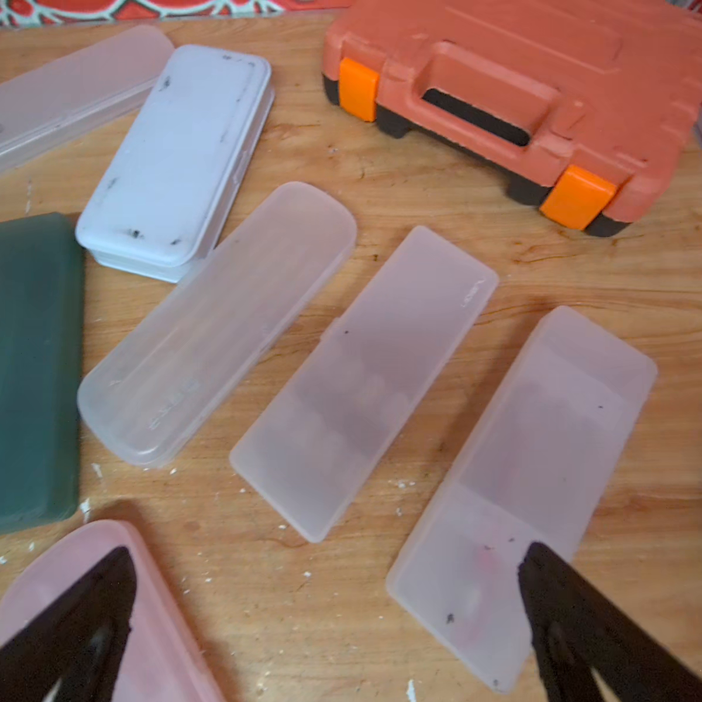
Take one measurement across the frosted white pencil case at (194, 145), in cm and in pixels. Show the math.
Real size ≈ 20.6 cm
Opposite edges: (124, 270), (246, 55)
Apparent size = √((246 - 124)² + (270 - 55)²) = 247 px
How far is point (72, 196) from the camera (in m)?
0.326
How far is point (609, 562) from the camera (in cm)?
22.6
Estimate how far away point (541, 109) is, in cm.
28.8
